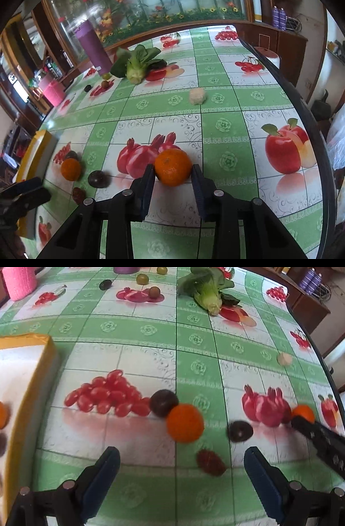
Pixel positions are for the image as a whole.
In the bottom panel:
Q: How wide should I open the fingers to get around the red date at x=210, y=462?
A: 0.021 meters
Q: How far does the camera sit from the red date at x=210, y=462?
A: 0.148 meters
Q: how far away is the yellow-rimmed tray at x=32, y=386 from the camera in this shot
A: 0.112 meters
